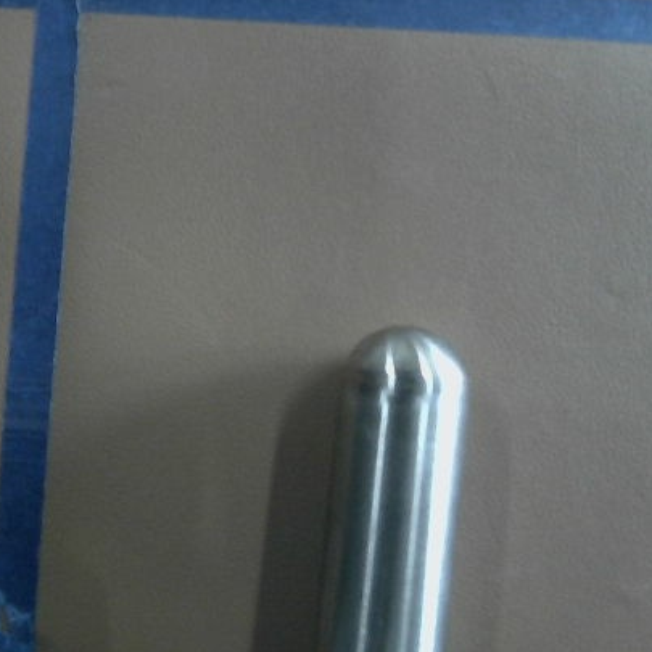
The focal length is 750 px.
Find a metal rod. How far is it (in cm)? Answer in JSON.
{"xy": [401, 411], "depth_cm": 13.7}
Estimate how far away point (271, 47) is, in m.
0.158
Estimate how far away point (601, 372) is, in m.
0.154
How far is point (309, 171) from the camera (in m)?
0.157
